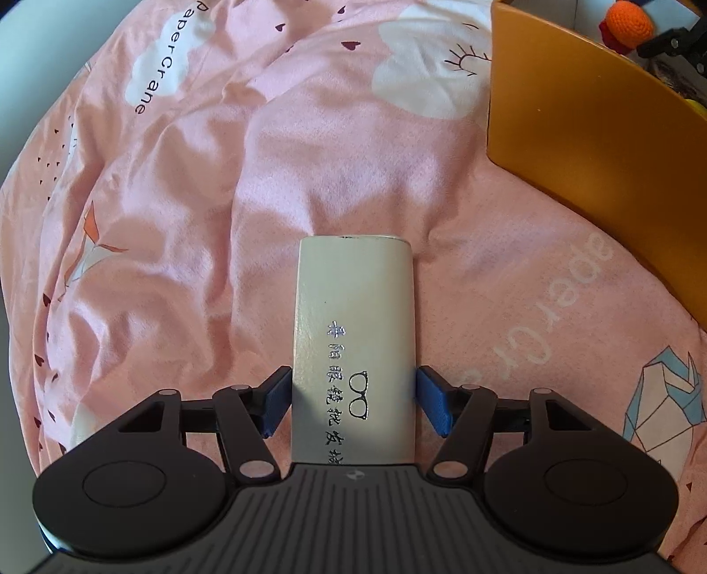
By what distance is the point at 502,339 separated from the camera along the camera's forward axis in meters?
0.151

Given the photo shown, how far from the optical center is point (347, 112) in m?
0.178

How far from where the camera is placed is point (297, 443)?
5.04 inches

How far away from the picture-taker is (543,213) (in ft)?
0.533

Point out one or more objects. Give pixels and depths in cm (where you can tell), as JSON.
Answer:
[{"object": "glasses case", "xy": [354, 336]}, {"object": "bed cover", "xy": [186, 212], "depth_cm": 20.3}]

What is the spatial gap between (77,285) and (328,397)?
0.725 feet

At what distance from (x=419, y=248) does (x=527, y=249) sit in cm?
6.1

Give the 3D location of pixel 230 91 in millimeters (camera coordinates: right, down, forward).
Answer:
(-113, -186, 243)

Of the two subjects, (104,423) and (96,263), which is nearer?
(104,423)

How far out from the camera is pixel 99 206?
260 millimetres

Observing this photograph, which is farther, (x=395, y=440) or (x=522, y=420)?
(x=395, y=440)

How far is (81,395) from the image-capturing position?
0.174 metres

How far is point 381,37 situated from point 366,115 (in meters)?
0.085

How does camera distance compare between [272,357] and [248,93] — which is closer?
[272,357]

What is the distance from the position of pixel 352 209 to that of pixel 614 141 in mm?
136

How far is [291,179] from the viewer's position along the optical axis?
0.182m

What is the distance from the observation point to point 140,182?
0.233m

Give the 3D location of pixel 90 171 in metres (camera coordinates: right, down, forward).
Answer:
(-0.326, -0.153, 0.288)
